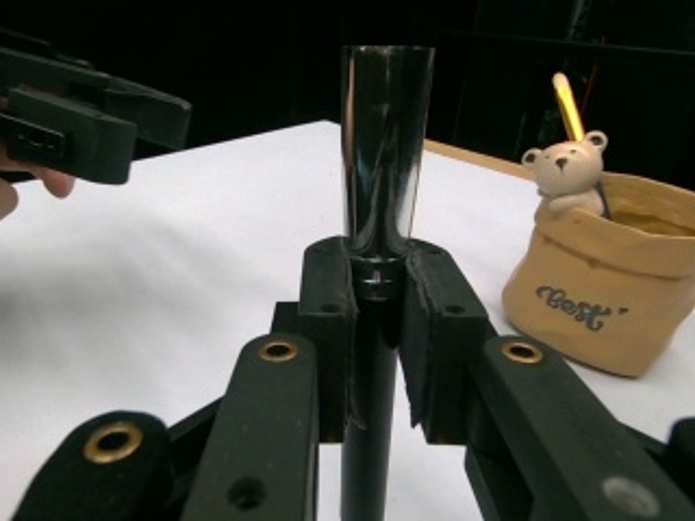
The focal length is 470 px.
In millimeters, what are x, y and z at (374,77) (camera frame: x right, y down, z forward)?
(5, -31, 79)

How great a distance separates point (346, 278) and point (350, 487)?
5.6 cm

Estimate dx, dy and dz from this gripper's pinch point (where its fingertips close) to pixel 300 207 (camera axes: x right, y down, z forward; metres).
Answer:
(-0.044, -0.051, 0.283)

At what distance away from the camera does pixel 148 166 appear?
478 millimetres

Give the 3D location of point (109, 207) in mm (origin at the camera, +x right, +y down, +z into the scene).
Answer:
(-199, -45, 387)

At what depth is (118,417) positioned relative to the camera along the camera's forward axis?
0.193 feet

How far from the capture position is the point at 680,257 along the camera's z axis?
19.2 cm

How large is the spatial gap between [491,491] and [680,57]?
1.133 m

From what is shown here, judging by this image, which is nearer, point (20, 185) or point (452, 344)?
point (452, 344)

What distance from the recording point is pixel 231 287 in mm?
289

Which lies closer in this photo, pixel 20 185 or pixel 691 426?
pixel 691 426

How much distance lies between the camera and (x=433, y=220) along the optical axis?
0.383 m

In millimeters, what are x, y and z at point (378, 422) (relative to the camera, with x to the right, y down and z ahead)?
(7, 34, 99)

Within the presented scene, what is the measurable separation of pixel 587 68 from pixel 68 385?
204.7 cm

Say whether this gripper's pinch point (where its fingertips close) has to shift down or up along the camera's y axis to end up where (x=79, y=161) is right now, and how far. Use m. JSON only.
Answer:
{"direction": "up", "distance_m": 0.040}

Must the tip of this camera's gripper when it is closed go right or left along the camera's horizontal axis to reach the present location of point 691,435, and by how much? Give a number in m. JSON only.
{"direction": "right", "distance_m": 0.036}

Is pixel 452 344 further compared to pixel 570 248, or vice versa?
pixel 570 248

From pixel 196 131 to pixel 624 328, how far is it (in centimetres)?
121.3

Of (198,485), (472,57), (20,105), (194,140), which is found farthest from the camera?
(472,57)

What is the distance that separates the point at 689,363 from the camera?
0.782 ft

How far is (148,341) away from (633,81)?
1.860 m

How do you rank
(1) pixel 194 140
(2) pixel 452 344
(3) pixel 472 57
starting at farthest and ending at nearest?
(3) pixel 472 57 > (1) pixel 194 140 > (2) pixel 452 344

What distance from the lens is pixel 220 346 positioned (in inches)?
9.50

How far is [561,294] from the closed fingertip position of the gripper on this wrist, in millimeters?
147

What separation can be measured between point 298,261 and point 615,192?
0.624ft

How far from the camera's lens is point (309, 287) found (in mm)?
80

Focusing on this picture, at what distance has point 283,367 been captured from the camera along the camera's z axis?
2.55 inches
